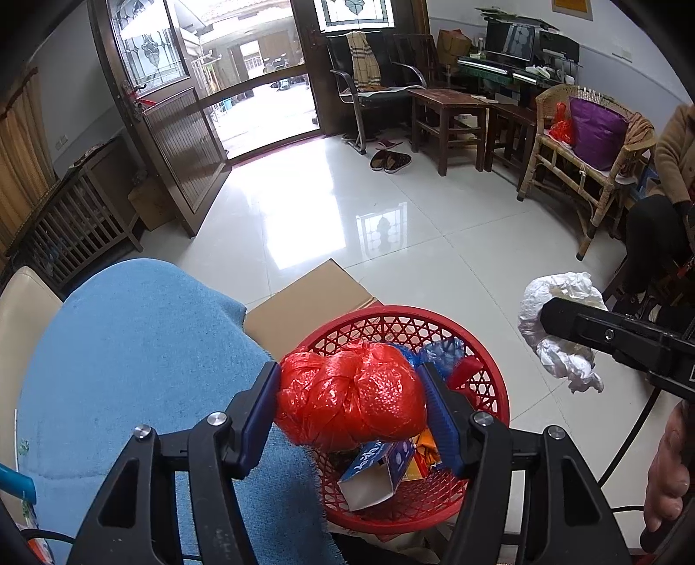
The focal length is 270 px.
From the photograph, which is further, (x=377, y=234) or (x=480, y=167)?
(x=480, y=167)

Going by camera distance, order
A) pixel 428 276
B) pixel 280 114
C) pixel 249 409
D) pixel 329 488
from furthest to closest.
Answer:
pixel 280 114
pixel 428 276
pixel 329 488
pixel 249 409

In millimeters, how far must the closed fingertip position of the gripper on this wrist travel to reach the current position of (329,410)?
36

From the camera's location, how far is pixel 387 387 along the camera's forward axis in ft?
0.33

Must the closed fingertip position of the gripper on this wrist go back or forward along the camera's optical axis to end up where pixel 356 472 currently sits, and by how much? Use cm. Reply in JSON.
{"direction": "forward", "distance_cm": 6.6}

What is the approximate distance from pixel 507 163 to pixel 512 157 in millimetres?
157

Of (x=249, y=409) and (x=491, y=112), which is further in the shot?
(x=491, y=112)

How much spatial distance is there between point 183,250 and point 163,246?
0.949ft

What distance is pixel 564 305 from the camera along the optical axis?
3.88 inches

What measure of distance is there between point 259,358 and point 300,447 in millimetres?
100

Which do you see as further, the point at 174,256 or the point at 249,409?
the point at 174,256

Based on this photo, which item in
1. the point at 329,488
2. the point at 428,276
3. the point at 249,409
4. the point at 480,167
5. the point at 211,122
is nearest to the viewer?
the point at 249,409

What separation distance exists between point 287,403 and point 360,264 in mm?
1042

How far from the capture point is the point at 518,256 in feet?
3.34

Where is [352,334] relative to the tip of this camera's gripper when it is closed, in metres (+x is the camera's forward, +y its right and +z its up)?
(0.191, 0.007, -0.009)

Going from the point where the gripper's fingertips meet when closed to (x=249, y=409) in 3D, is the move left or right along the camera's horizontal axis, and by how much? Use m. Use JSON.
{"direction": "left", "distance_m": 0.033}

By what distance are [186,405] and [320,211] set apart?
1314 mm

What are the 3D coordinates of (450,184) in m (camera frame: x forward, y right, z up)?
(1.398, 0.617, 0.674)

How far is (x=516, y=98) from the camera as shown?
1.25 meters

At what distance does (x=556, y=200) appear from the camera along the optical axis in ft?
4.06

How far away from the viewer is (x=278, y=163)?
190.1cm

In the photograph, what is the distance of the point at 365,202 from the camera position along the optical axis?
54.50 inches

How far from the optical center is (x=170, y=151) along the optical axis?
3.853ft

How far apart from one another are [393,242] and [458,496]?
3.566 ft

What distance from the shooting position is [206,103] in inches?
59.89

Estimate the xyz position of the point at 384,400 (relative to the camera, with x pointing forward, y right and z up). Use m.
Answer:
(0.096, 0.015, -0.039)

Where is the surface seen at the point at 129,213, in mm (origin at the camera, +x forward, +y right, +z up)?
(1435, -1633, 639)
